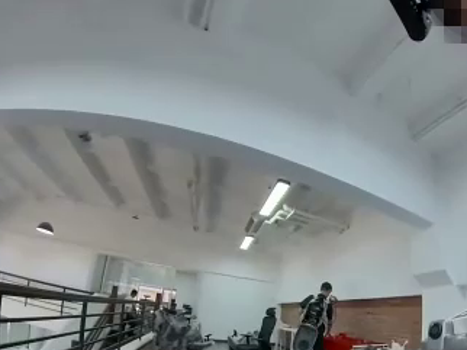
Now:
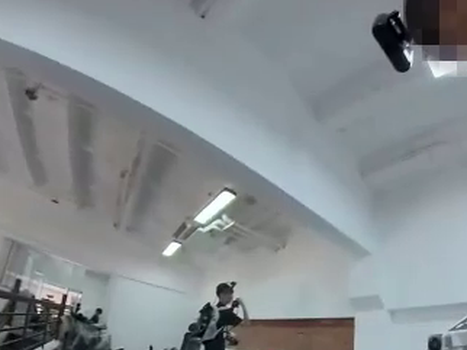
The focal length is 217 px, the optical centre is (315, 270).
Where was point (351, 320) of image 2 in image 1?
[419, 298]
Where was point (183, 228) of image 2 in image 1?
[251, 223]
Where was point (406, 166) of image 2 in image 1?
[460, 119]
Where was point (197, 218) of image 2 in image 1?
[262, 212]
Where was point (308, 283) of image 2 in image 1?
[374, 262]
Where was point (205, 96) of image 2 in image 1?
[225, 101]
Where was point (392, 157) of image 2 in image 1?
[442, 113]
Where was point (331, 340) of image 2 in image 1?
[399, 319]
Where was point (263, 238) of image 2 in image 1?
[326, 222]
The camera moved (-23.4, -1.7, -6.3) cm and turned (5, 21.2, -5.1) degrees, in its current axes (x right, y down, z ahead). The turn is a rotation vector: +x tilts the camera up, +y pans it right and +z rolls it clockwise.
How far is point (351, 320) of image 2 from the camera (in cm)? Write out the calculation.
In image 1: (419, 298)
Lens distortion: too large to triangulate
Estimated depth: about 281.1 cm
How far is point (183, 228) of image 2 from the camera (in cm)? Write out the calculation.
In image 1: (251, 223)
Lens distortion: too large to triangulate
Estimated depth: about 356.6 cm
